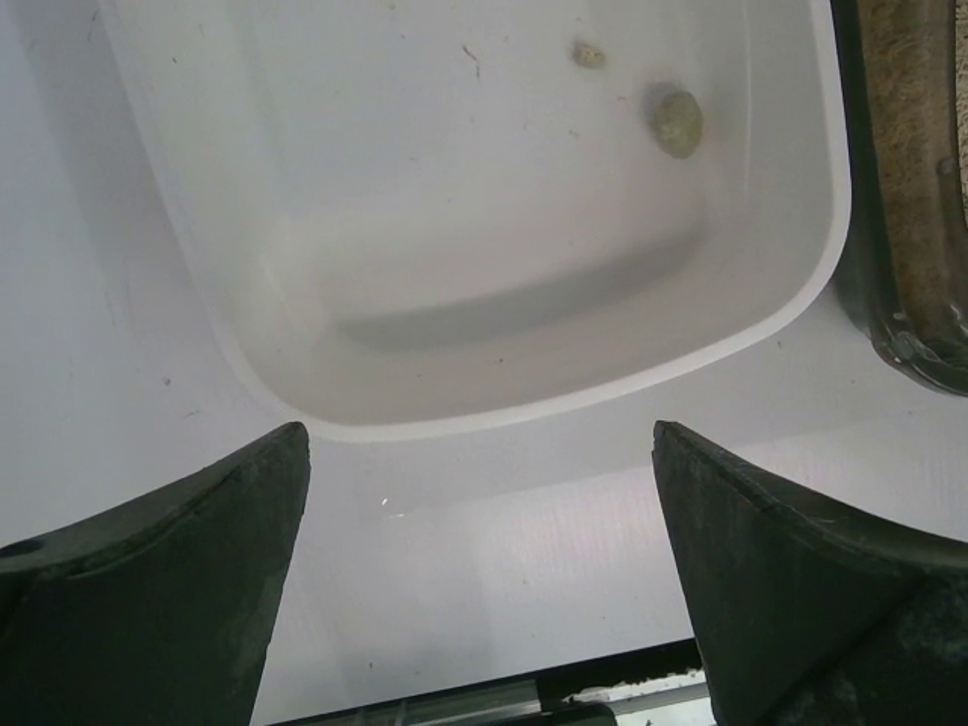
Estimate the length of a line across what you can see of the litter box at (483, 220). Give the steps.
Real span: about 28.0 cm
Edges: (173, 220), (847, 220)
Apparent span = 847 - 173 = 674 px
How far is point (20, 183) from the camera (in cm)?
30.7
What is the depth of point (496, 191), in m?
0.314
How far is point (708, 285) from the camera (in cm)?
31.3
